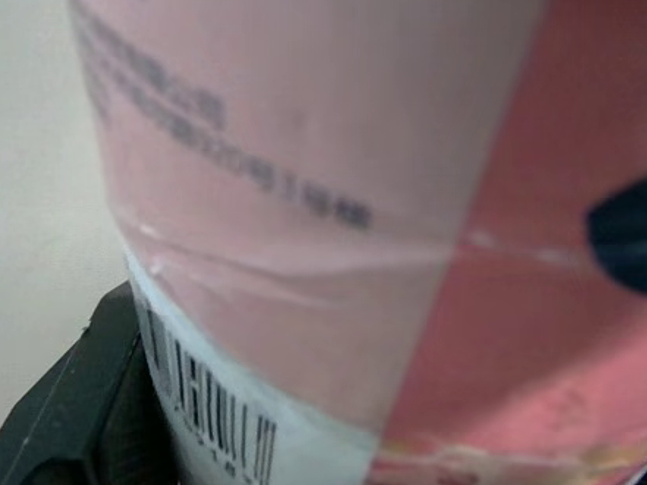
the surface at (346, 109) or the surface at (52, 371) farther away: The surface at (52, 371)
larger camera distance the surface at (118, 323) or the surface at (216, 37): The surface at (118, 323)
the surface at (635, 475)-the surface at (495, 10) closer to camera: The surface at (495, 10)
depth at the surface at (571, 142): 5 centimeters
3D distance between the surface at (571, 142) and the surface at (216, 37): 3 centimeters
